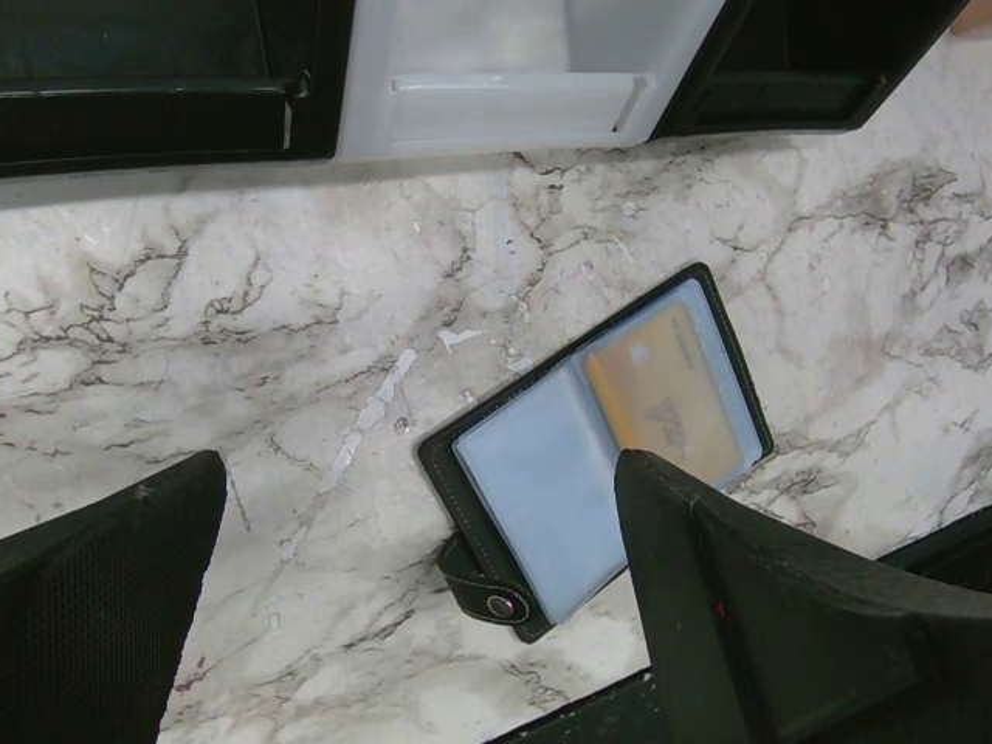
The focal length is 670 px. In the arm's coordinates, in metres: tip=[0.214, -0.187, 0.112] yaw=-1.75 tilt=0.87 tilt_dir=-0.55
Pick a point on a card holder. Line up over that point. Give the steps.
Card holder: pixel (603, 402)
Where the gripper would land: (316, 409)
Offset right in the image ≈ 0.119 m
Offset up in the image ≈ -0.002 m
Image right, in the arm's axes = (cos(yaw), sin(yaw)) = (cos(-1.75), sin(-1.75)) = (-0.178, -0.984)
Image up, in the arm's axes = (-sin(yaw), cos(yaw)) = (0.984, -0.178)
Move = offset right × image right + offset up × image up = 0.119 × (-0.178, -0.984) + (-0.002) × (0.984, -0.178) = (-0.023, -0.117) m
Goal = tip + move = (0.214, -0.187) + (-0.023, -0.117) = (0.191, -0.304) m
Length of the move = √((-0.023)² + (-0.117)²) = 0.119 m
Lined up before moving (within 0.02 m)? 0.119 ≥ 0.02, so no
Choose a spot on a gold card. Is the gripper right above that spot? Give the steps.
Gold card: pixel (650, 372)
Where the gripper would land: (316, 409)
Offset right in the image ≈ 0.143 m
Offset up in the image ≈ 0.010 m
Image right, in the arm's axes = (cos(yaw), sin(yaw)) = (cos(-1.75), sin(-1.75)) = (-0.178, -0.984)
Image up, in the arm's axes = (-sin(yaw), cos(yaw)) = (0.984, -0.178)
Move = offset right × image right + offset up × image up = 0.143 × (-0.178, -0.984) + 0.010 × (0.984, -0.178) = (-0.016, -0.142) m
Goal = tip + move = (0.214, -0.187) + (-0.016, -0.142) = (0.198, -0.329) m
Length of the move = √((-0.016)² + (-0.142)²) = 0.143 m
Lined up (within 0.02 m)? 0.143 ≥ 0.02, so no
